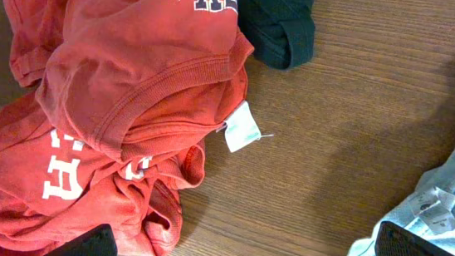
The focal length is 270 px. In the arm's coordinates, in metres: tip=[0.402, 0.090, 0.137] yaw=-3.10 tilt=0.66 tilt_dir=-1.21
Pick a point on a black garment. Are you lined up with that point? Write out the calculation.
Black garment: pixel (276, 24)
Where the gripper would land, going straight down: (285, 207)
Offset right in the picture ≈ -0.003 m
Offset up in the picture ≈ 0.156 m
Picture right, in the arm's axes = (cos(yaw), sin(yaw)) = (cos(-3.10), sin(-3.10)) = (-0.999, -0.042)
Picture up, in the arm's axes = (-sin(yaw), cos(yaw)) = (0.042, -0.999)
Move = offset right * picture right + offset up * picture up = -0.003 * (-0.999, -0.042) + 0.156 * (0.042, -0.999) = (0.010, -0.156) m
New position = tip + move = (0.402, 0.090) + (0.010, -0.156) = (0.412, -0.066) m
Distance to move = sqrt(0.010^2 + (-0.156)^2) = 0.156 m
Lined up (within 0.02 m)? 0.156 >= 0.02, so no
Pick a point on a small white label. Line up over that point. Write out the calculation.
Small white label: pixel (242, 132)
Where the gripper would land, going straight down: (285, 207)
Offset right in the picture ≈ -0.037 m
Offset up in the picture ≈ 0.067 m
Picture right, in the arm's axes = (cos(yaw), sin(yaw)) = (cos(-3.10), sin(-3.10)) = (-0.999, -0.042)
Picture up, in the arm's axes = (-sin(yaw), cos(yaw)) = (0.042, -0.999)
Move = offset right * picture right + offset up * picture up = -0.037 * (-0.999, -0.042) + 0.067 * (0.042, -0.999) = (0.040, -0.065) m
New position = tip + move = (0.402, 0.090) + (0.040, -0.065) = (0.442, 0.025) m
Distance to move = sqrt(0.040^2 + (-0.065)^2) = 0.076 m
Lined up before the move (within 0.02 m)? 0.076 >= 0.02, so no
